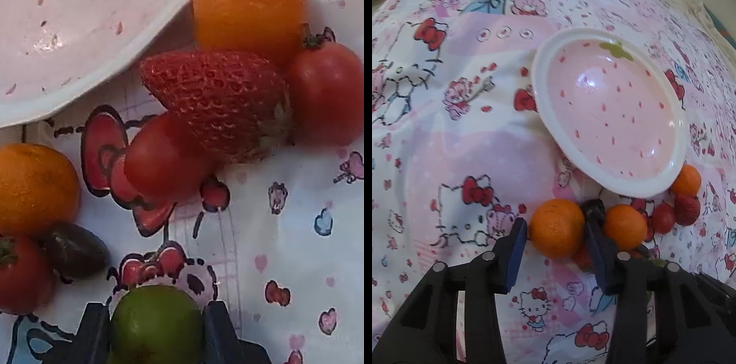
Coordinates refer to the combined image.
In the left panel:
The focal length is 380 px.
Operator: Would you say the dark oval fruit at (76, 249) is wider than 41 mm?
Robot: no
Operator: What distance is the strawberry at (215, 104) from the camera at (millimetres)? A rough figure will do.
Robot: 97 mm
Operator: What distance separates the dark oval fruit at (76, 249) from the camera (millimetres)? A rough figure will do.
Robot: 138 mm
